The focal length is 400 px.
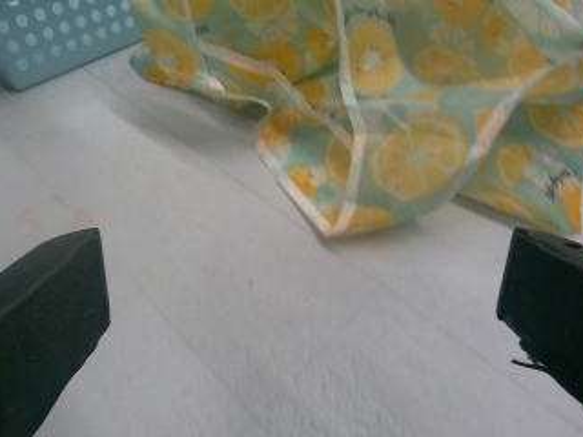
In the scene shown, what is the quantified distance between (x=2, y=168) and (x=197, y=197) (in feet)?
0.484

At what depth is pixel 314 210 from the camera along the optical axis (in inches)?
9.55

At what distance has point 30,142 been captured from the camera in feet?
0.932

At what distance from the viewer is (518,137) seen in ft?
0.828

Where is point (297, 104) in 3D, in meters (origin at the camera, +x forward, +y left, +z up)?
(0.270, -0.004, 0.077)

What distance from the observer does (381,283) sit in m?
0.215

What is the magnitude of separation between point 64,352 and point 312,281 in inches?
6.11

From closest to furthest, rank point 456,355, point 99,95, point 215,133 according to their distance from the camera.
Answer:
point 456,355 < point 215,133 < point 99,95

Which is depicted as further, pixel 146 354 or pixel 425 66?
pixel 425 66

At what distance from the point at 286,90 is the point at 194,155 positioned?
7.9 centimetres

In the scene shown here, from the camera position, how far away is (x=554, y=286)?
0.256ft

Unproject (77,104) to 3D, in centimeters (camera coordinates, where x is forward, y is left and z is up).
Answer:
(31.6, 17.8, 9.5)

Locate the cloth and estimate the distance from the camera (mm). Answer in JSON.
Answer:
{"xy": [416, 117], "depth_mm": 224}

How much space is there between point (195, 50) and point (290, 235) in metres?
0.129

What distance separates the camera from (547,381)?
0.609 ft

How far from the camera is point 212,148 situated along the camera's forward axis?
28.2 cm

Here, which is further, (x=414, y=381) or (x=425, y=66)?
(x=425, y=66)

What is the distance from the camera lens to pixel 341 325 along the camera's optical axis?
0.199 m
